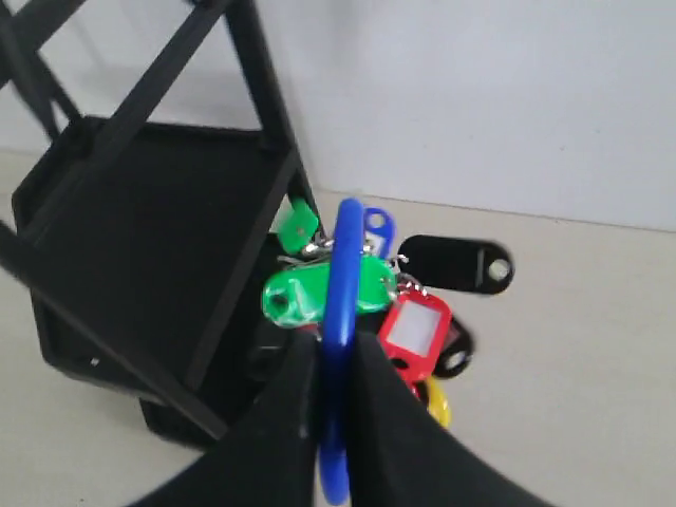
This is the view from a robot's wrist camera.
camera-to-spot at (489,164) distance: 20.5 inches.
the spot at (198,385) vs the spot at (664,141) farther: The spot at (664,141).
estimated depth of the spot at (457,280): 21.0 inches.
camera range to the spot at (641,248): 20.3 inches.
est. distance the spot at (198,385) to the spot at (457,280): 11.5 inches.
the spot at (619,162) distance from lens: 18.4 inches.
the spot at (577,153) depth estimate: 18.7 inches.
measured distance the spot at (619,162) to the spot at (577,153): 1.4 inches.
